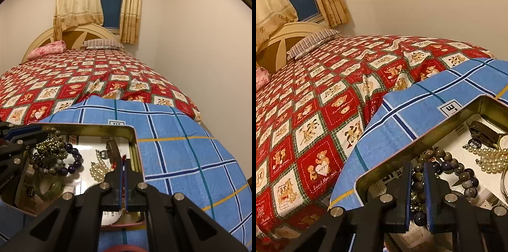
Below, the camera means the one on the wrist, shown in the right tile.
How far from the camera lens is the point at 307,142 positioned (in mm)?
316

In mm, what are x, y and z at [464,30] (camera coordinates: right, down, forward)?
(685, -862, 1097)

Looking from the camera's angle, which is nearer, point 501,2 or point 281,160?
point 281,160

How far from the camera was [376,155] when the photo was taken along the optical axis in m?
0.220

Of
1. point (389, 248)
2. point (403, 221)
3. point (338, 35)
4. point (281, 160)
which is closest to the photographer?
point (403, 221)

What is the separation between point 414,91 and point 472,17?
4.131ft

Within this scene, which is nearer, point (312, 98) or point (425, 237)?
point (425, 237)

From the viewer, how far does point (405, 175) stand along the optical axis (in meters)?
0.100

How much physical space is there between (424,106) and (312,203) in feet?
0.866

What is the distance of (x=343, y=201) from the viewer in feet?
0.618

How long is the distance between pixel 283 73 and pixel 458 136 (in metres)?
1.570

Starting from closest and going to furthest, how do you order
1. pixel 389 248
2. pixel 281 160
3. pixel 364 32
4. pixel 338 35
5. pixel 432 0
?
pixel 389 248, pixel 281 160, pixel 432 0, pixel 338 35, pixel 364 32

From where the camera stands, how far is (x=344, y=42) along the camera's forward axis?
3.546 ft

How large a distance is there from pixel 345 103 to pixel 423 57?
0.786 ft

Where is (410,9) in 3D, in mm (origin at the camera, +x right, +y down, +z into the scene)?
(244, -1293, 1421)

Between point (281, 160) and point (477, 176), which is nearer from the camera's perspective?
point (477, 176)

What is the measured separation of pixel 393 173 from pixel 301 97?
492 mm

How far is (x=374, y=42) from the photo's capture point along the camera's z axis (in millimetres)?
744

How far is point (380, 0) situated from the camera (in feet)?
5.502

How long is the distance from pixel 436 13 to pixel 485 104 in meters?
1.513

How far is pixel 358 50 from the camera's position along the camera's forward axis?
710 mm

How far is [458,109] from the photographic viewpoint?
0.756ft

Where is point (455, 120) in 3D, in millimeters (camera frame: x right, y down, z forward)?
(89, -7, 182)
